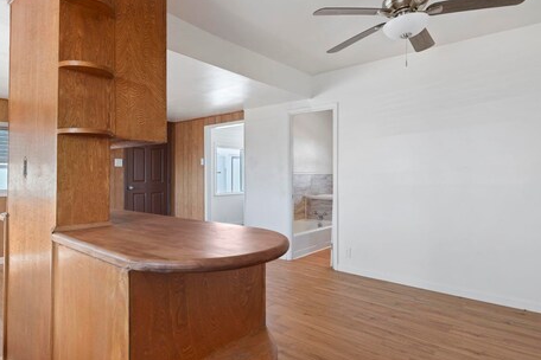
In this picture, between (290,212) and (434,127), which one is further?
(290,212)

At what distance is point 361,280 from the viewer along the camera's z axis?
3884 millimetres

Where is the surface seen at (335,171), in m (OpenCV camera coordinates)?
(0.80, -0.10, 4.29)

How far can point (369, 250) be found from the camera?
158 inches

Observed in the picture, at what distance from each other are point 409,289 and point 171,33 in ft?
11.2

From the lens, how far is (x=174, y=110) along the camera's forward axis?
17.3ft

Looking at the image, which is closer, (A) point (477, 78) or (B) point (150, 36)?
(B) point (150, 36)

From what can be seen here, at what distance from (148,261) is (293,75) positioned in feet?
11.9

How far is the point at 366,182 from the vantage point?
13.4 feet

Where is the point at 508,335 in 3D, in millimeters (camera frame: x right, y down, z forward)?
(1788, 1193, 2602)

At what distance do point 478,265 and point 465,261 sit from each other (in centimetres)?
11

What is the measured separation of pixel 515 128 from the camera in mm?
3241

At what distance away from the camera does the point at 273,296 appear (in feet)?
10.7

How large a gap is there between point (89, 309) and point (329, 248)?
191 inches

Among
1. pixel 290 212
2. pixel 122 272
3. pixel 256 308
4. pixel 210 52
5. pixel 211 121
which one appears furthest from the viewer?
pixel 211 121

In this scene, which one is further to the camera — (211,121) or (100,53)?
(211,121)

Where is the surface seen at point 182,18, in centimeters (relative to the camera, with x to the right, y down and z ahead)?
(-74, -132, 271)

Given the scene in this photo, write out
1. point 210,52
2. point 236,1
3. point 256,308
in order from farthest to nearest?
point 210,52
point 236,1
point 256,308

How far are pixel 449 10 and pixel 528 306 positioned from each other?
8.76ft

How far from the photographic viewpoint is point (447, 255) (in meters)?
3.52

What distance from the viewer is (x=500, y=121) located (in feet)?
10.8

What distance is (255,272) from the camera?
1.42m

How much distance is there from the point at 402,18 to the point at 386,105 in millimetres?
1865
